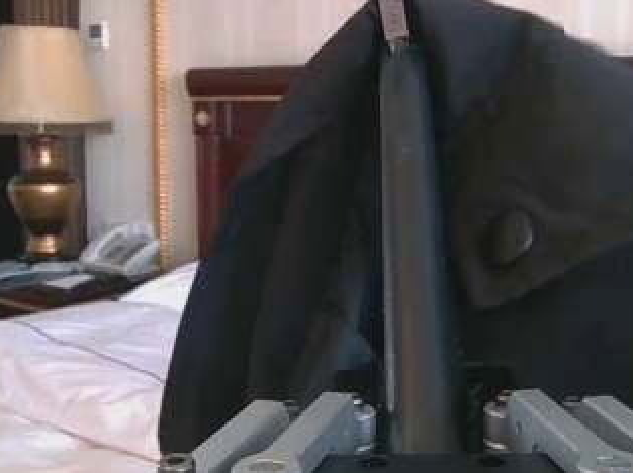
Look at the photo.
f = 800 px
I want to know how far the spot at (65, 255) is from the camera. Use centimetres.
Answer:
263 cm
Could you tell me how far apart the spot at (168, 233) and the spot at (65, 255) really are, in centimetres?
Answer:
34 cm
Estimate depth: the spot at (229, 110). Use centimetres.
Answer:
233 cm
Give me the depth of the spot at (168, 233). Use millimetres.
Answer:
2619 mm
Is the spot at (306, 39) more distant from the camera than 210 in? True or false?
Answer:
False
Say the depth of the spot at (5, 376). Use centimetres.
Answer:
142 cm
